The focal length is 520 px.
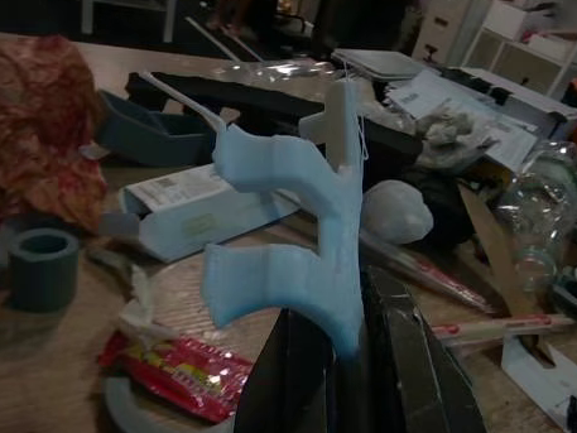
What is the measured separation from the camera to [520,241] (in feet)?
1.236

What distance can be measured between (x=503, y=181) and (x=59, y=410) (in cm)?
38.1

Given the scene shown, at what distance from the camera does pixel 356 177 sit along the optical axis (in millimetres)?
100

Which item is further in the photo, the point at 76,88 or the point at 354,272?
the point at 76,88

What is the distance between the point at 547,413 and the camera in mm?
265

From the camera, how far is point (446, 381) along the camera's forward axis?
7.0 centimetres

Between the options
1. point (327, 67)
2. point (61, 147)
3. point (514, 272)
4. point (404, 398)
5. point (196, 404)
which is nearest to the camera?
point (404, 398)

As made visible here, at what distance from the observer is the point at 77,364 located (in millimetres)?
220

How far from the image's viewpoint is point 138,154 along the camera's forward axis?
35.7cm

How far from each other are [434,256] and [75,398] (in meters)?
0.257

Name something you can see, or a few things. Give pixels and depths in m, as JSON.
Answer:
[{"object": "pale blue plastic bracket", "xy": [339, 261], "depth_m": 0.081}]

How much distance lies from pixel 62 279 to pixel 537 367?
26.4cm

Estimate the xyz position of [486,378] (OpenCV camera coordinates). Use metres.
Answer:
(0.111, 0.090, 0.280)

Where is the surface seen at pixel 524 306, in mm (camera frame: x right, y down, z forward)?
(156, 59, 330)

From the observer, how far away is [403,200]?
0.329 meters

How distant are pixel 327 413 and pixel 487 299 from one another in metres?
0.302

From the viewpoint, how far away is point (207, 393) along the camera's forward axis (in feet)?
0.710

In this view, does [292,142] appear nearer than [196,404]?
Yes
